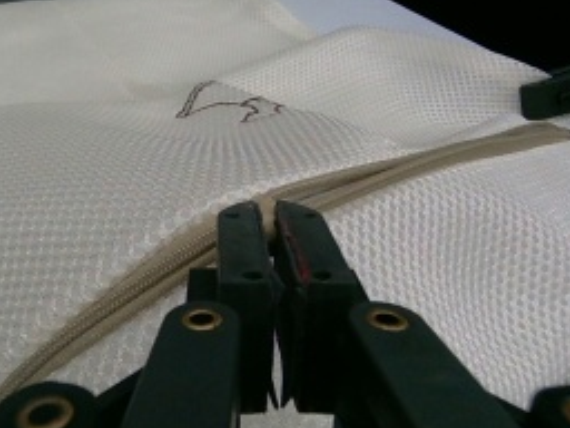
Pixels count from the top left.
How do pixel (225, 45) and pixel (38, 36) compare, which is closer to the camera? Answer in a sentence.
Pixel (38, 36) sits closer.

What's the distance to pixel (103, 10) from the camera position (centimetres)? Answer in a sentence.
That's 39.6 centimeters.

What's the camera's distance to pixel (317, 331) (centimetres)? Answer in a sentence.
The camera is 7.9 centimeters from pixel (317, 331).

Find the depth of pixel (395, 355). Use centimetres. Tell me briefly.
Around 6.5 centimeters.

